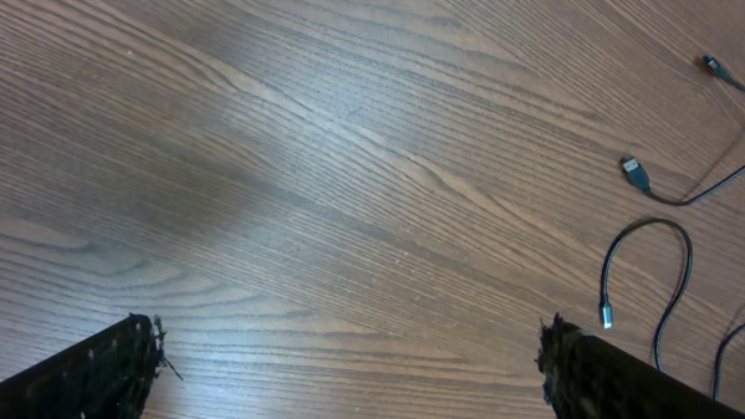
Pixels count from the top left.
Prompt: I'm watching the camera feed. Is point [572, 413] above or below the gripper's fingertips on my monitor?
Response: below

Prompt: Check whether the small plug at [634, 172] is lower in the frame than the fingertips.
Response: no

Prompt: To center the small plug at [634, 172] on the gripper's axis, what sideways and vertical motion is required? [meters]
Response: right by 0.296 m; down by 0.092 m

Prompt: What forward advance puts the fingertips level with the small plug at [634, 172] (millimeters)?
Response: roughly 323 mm

